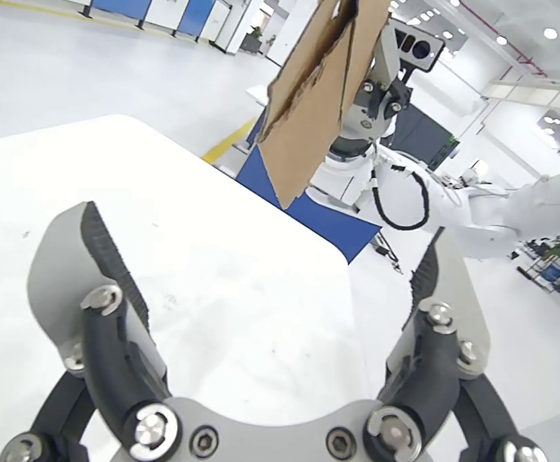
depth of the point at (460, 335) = 8.7 centimeters
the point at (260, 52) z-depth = 682.1 centimeters
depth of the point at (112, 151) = 53.3 centimeters
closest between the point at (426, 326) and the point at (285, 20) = The point at (426, 326)
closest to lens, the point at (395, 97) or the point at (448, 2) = The point at (395, 97)
